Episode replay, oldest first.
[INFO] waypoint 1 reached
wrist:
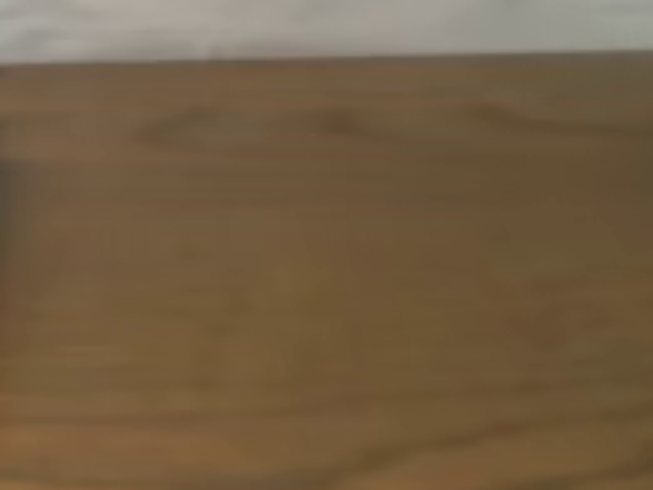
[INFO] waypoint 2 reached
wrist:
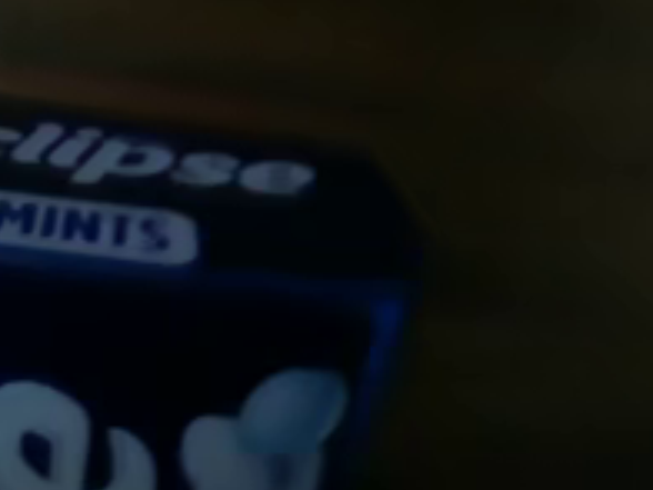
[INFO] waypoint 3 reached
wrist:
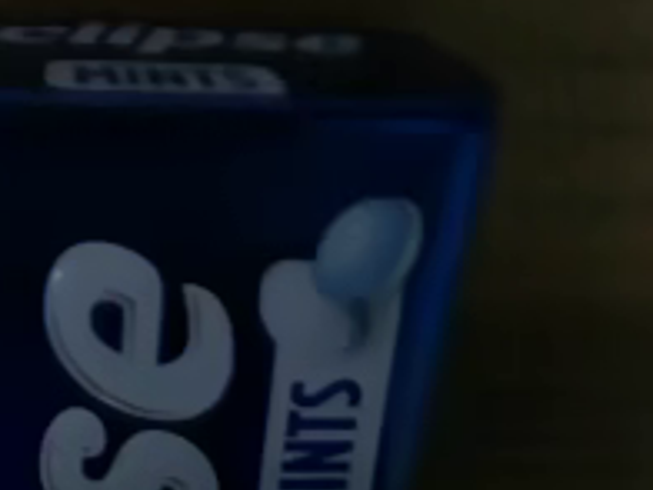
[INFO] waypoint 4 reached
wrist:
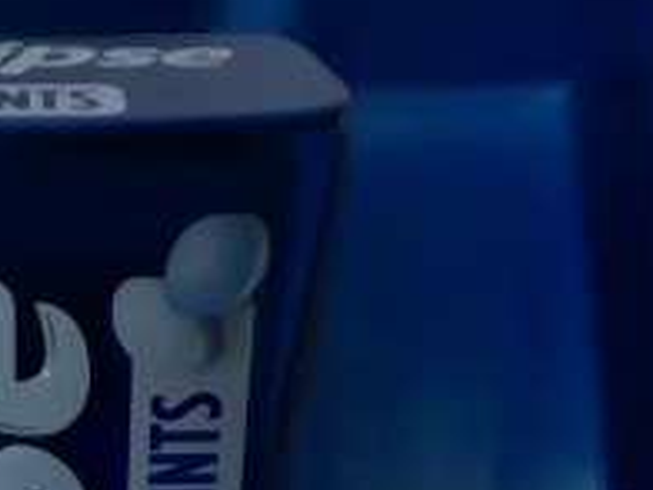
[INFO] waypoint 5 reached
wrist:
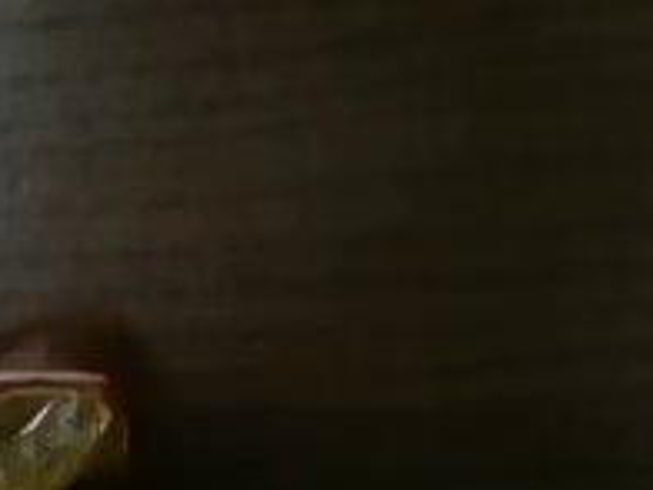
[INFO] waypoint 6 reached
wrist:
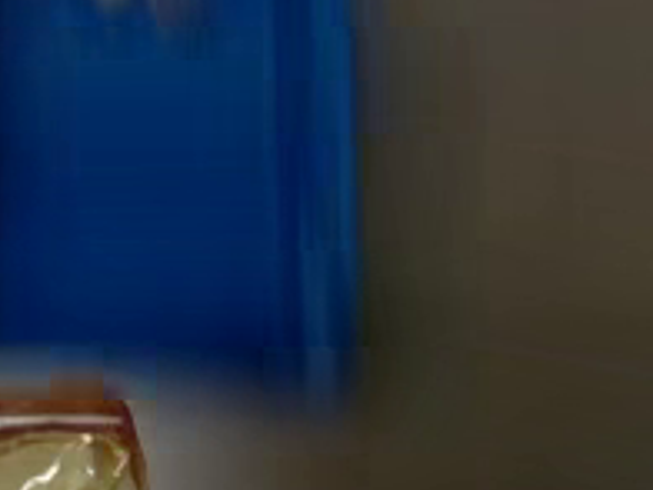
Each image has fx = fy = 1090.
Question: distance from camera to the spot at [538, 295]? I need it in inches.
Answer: Its depth is about 11.6 inches.

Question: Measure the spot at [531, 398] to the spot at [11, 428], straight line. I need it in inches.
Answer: Straight line: 8.4 inches.

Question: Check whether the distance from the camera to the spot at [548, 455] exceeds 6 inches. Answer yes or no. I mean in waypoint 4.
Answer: yes

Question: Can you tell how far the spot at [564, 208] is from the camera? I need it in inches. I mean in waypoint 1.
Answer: 19.3 inches or so.

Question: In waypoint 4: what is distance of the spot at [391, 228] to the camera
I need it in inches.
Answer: The spot at [391, 228] sits about 11.2 inches away.

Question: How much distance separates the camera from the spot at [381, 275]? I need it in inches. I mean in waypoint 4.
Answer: About 11.1 inches.

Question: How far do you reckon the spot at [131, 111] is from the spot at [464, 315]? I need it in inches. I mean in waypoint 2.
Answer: About 1.2 inches.

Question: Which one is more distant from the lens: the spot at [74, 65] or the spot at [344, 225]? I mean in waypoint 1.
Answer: The more distant is the spot at [74, 65].

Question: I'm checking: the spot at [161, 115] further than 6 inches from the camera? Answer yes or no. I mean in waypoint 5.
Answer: no

